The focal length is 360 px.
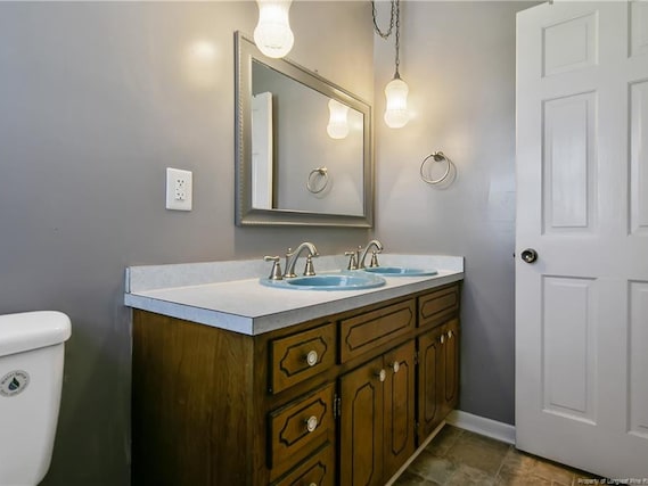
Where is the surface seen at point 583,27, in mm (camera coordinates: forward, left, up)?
(1396, -1023, 847)

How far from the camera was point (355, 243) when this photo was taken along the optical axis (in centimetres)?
200

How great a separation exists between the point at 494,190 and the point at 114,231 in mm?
1559

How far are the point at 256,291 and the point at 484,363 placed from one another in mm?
1230

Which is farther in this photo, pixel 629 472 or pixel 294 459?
pixel 629 472

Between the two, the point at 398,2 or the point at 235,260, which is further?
the point at 398,2

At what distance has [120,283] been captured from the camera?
1.08 meters

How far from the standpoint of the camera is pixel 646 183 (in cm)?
128

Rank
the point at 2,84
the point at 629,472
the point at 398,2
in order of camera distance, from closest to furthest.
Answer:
the point at 2,84 < the point at 629,472 < the point at 398,2

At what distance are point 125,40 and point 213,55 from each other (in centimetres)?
29

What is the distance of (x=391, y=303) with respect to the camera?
49.4 inches

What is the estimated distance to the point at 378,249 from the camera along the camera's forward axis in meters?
2.02

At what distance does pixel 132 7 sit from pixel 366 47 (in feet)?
4.28

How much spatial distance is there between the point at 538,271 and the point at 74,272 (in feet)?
5.41

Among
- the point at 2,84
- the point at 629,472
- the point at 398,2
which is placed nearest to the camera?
the point at 2,84

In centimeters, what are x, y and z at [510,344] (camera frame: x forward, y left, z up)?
(166, -87, -47)

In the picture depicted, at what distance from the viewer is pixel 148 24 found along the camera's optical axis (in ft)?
3.66

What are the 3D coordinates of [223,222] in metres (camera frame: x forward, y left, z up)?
(1.33, 0.36, 0.07)

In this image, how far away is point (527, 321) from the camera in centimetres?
153

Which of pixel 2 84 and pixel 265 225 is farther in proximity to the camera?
pixel 265 225

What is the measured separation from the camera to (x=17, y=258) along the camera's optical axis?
899 mm

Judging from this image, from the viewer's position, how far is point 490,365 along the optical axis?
5.64 feet

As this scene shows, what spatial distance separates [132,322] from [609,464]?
71.1 inches
